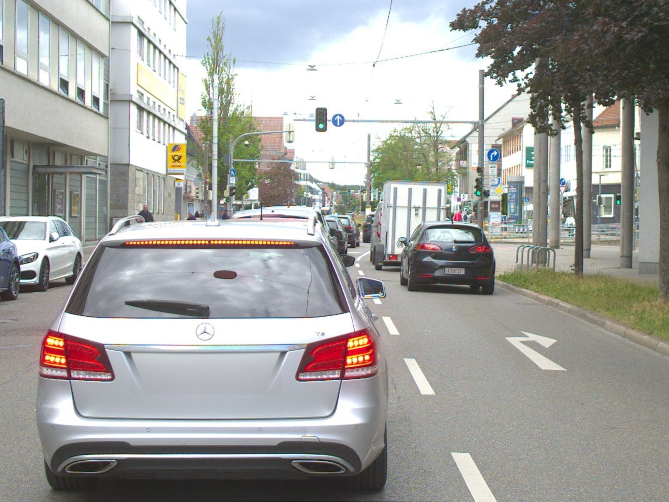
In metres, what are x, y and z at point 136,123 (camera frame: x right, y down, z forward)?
(-9.03, -5.76, 65.04)

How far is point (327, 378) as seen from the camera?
6841mm

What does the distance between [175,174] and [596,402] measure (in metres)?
67.1

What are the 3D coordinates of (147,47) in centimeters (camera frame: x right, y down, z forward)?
(-863, -935, 6610)

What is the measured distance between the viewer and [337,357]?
6.81m

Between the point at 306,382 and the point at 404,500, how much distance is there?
1.25m

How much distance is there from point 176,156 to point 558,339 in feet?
199

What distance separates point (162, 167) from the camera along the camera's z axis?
71606mm

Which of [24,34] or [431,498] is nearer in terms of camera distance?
[431,498]

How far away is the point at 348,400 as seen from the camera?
683 centimetres

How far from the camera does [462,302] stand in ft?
85.3

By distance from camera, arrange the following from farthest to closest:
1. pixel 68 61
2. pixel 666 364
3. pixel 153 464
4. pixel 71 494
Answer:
1. pixel 68 61
2. pixel 666 364
3. pixel 71 494
4. pixel 153 464

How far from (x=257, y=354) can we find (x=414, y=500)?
1.46 m

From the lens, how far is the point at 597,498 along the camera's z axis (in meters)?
8.05

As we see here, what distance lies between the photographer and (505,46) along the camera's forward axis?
3189 centimetres

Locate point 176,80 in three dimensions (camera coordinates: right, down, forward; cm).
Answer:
(-870, -933, 7859)

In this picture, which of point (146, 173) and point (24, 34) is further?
point (146, 173)

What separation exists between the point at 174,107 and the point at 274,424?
7110 cm

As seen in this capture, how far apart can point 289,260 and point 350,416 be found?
2.63 feet

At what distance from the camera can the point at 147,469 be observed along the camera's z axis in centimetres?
672

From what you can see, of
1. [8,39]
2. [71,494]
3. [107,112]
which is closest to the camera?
[71,494]

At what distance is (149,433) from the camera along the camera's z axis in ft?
22.2

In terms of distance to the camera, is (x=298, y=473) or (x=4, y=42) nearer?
(x=298, y=473)
